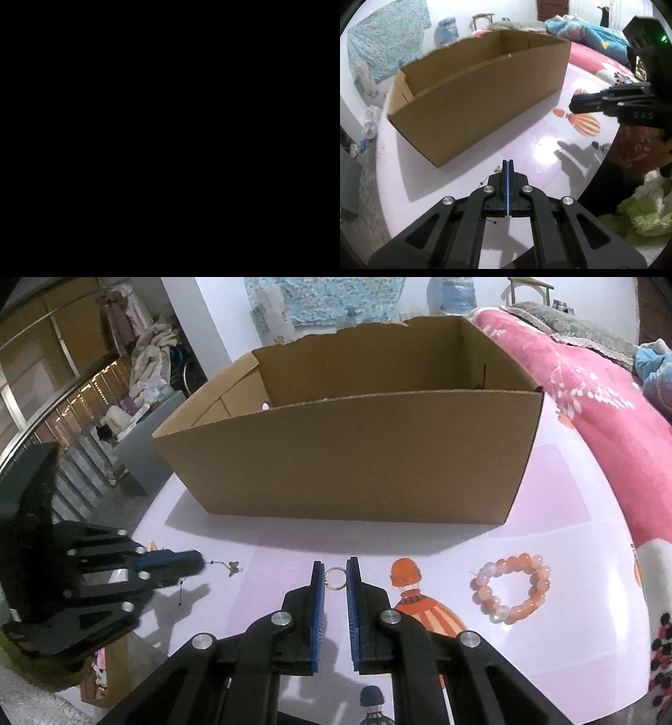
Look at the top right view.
distance from camera to the cardboard box at [475, 99] = 14cm
more distant of the point at [441, 41] / the pink table at [538, 150] = the point at [441, 41]
measured depth of the point at [607, 163] = 16cm
the pink table at [538, 150]–the cardboard box at [475, 99] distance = 11cm
distance from the point at [541, 114] to the point at [512, 108] = 6cm
